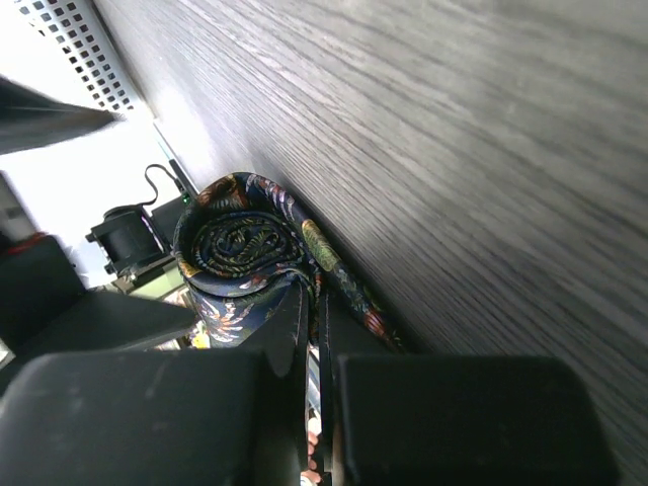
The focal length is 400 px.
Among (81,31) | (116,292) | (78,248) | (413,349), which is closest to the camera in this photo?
(413,349)

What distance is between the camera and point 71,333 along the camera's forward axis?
191 millimetres

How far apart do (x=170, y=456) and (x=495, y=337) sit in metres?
0.060

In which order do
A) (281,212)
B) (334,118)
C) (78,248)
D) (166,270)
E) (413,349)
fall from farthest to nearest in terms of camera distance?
(166,270), (78,248), (281,212), (413,349), (334,118)

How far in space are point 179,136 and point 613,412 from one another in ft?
1.264

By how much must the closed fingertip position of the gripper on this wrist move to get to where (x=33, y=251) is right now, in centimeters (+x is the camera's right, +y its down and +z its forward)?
(-14.3, -1.3, 4.7)

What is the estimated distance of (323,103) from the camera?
0.273 feet

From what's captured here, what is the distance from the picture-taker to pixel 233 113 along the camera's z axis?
0.501ft

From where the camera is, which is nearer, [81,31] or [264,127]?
[264,127]

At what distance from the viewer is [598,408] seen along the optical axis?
0.105 ft

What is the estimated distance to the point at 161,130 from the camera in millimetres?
528

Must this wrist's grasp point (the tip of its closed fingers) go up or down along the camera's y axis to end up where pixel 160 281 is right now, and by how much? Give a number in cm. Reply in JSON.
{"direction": "down", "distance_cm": 3.6}

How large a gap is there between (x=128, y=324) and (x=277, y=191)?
0.109 meters

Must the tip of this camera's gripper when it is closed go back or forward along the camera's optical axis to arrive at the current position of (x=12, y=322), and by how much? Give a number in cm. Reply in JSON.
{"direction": "forward", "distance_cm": 3.9}

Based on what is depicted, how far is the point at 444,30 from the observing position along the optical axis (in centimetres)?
4.7

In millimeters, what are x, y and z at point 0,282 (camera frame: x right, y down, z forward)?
(-152, 19, 183)

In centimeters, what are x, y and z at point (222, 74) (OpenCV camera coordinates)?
(-3.6, -5.9, 13.7)

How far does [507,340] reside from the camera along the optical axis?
2.73 inches

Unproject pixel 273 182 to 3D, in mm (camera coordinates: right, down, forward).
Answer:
(-18, -21, 141)

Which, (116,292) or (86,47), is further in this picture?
(86,47)

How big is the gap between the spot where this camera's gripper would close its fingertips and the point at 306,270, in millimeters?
17

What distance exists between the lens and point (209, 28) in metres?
0.124

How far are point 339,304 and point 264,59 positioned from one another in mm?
70

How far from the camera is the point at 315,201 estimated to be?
0.122 metres

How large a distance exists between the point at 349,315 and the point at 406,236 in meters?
0.038

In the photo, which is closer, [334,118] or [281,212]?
[334,118]

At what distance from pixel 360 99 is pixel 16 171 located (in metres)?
0.835
